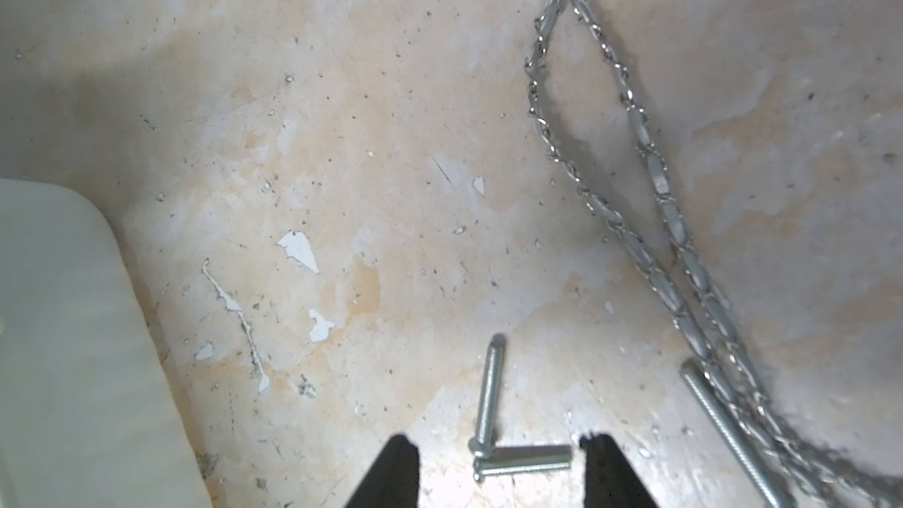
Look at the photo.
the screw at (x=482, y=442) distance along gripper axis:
3.9 centimeters
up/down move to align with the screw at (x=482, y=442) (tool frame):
down by 4.4 centimeters
